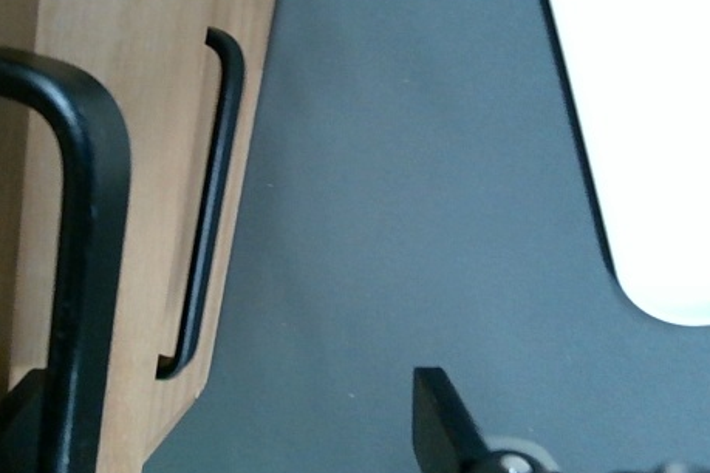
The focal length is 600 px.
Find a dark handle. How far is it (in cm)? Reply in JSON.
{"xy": [225, 47], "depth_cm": 24.8}
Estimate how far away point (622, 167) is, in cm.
32.2
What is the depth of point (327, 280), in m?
0.40
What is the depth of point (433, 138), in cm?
35.8
